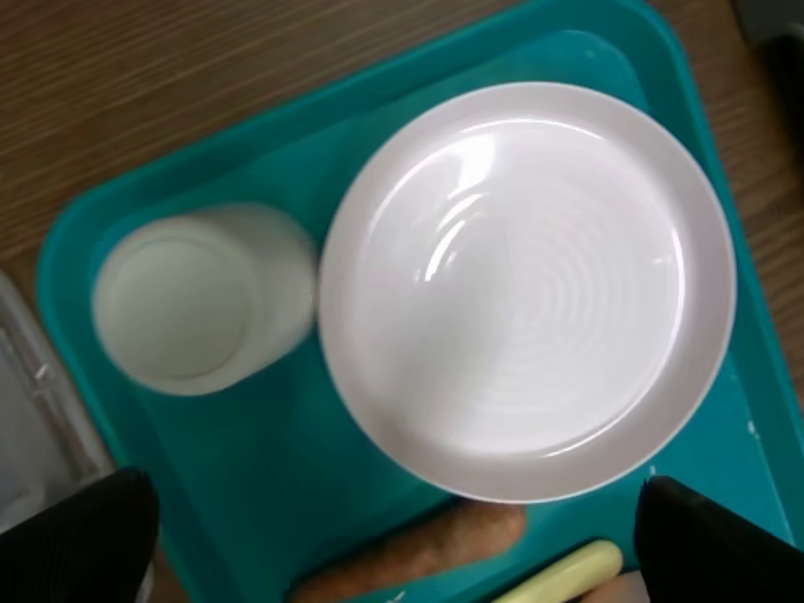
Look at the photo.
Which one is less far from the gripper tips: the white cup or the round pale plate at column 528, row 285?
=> The white cup
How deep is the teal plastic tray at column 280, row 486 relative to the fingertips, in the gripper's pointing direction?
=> Roughly 5.0 inches
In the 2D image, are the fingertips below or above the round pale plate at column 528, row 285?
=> Below
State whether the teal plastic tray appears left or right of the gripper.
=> Left
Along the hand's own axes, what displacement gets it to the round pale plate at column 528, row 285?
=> Right 2.4 inches, then down 1.3 inches, then forward 6.4 inches
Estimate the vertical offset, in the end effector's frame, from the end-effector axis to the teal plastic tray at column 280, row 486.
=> Down 4.9 inches
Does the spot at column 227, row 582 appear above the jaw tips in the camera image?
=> No
